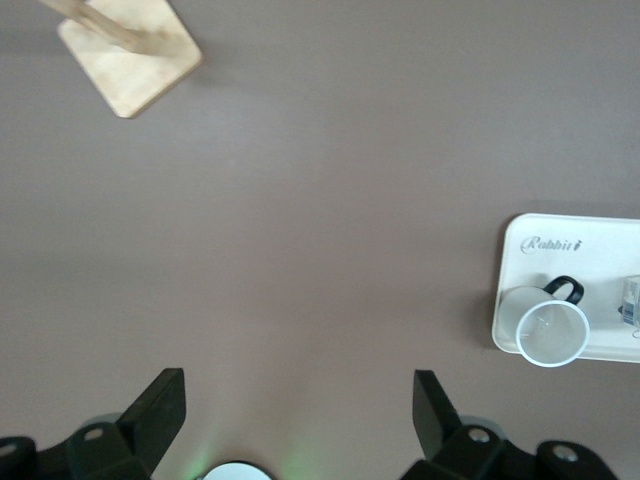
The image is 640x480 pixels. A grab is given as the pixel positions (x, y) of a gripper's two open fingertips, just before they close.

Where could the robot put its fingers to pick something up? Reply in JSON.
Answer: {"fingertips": [[547, 310], [582, 297]]}

